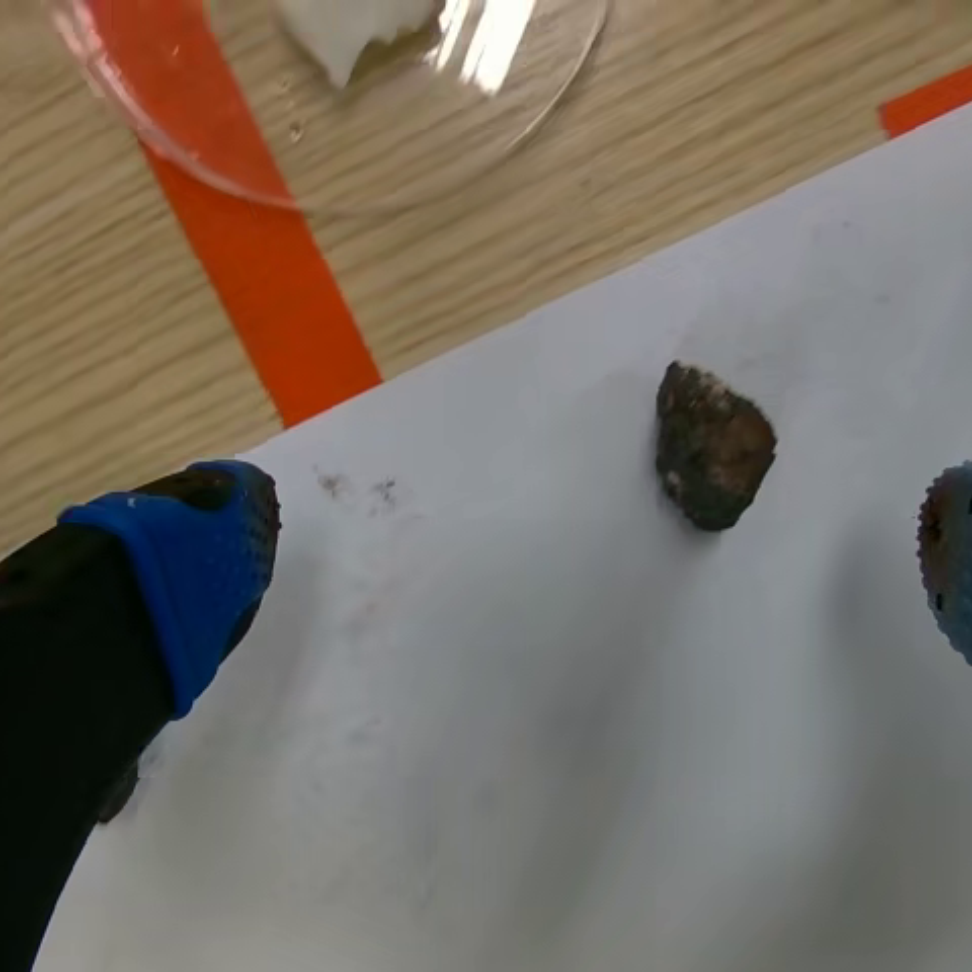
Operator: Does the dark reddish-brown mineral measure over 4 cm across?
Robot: No
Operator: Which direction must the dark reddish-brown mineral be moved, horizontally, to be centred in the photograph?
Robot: left
